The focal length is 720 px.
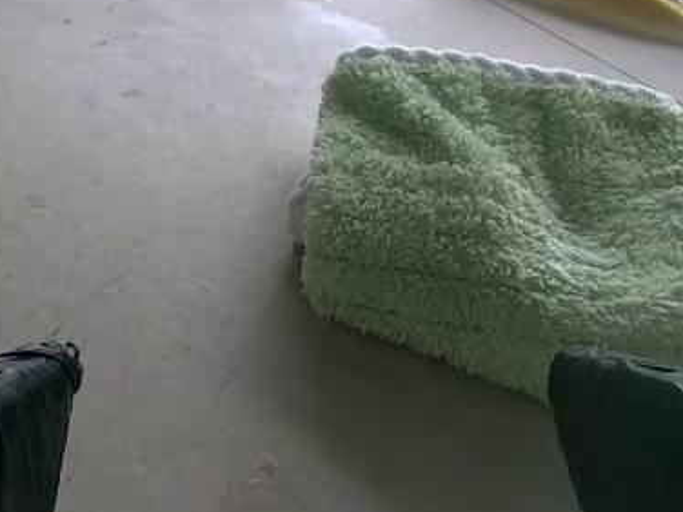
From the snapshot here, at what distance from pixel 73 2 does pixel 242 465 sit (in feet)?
0.680

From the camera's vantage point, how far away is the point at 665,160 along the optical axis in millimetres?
238

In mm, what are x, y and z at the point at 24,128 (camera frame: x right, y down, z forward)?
(-101, -41, 221)

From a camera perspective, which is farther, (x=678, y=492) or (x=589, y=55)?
(x=589, y=55)

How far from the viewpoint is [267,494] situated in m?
0.159

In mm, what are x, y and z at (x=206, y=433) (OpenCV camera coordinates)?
(-32, 42, 165)

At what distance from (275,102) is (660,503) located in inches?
8.45

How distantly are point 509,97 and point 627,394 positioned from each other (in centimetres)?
16.8

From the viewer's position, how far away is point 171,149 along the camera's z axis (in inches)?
9.16

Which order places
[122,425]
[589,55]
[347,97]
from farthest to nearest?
1. [589,55]
2. [347,97]
3. [122,425]

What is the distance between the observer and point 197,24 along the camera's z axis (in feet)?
0.957

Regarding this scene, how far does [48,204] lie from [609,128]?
0.574 ft

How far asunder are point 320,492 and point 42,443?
0.303 ft

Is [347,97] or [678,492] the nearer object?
[678,492]

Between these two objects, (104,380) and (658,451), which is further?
(104,380)

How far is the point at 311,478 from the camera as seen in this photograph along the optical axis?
0.164m

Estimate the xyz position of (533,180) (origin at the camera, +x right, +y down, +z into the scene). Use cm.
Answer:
(5.6, -2.2, 22.3)

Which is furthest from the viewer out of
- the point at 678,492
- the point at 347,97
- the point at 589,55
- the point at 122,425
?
the point at 589,55

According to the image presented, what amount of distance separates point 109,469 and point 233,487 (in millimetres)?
28

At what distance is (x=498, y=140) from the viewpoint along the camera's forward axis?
22.8cm

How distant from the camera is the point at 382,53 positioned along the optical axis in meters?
0.238

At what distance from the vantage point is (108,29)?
271 mm

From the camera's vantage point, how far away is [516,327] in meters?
0.188
